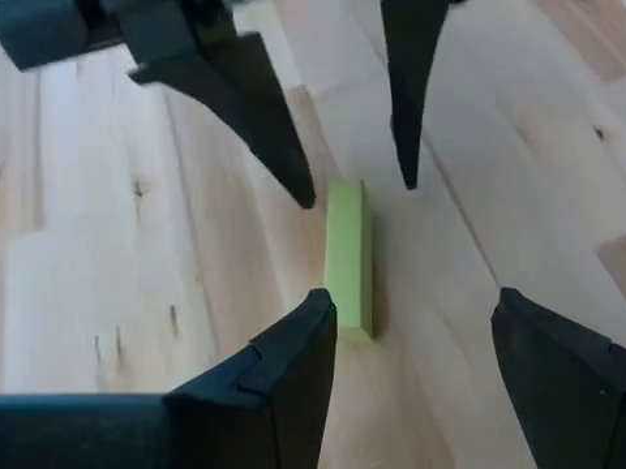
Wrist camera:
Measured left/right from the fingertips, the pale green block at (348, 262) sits 2.0 cm to the left.
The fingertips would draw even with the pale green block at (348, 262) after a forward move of 5.2 cm.
